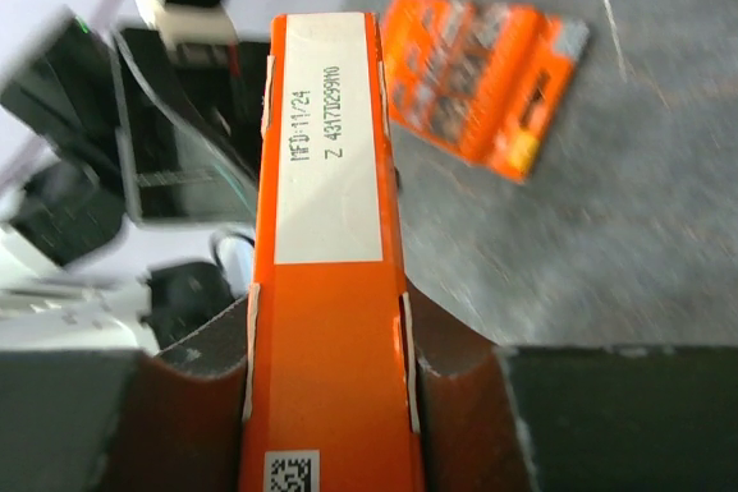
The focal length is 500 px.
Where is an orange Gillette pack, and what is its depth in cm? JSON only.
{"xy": [329, 410], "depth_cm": 6.5}
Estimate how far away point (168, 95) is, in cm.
23.6
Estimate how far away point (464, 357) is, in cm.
7.1
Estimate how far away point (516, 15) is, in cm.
30.5
